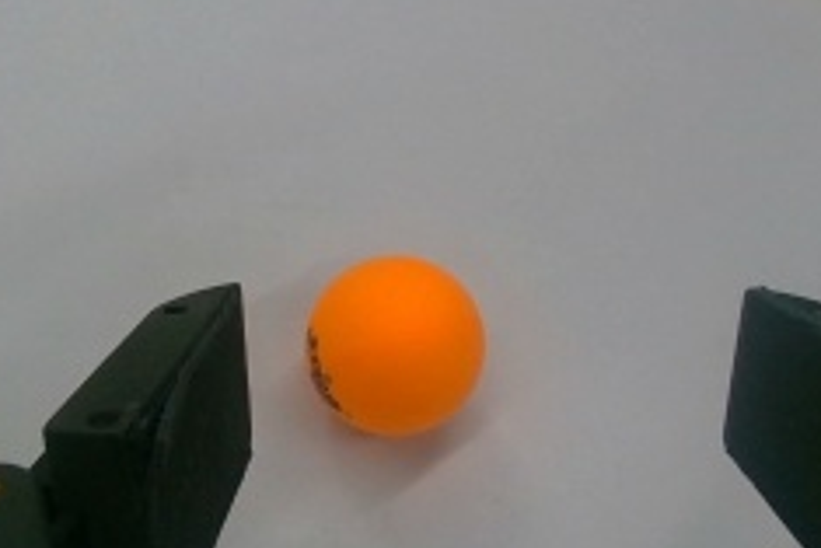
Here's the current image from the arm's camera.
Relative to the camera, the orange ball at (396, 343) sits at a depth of 0.158 m.
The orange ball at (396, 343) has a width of 0.039 m.
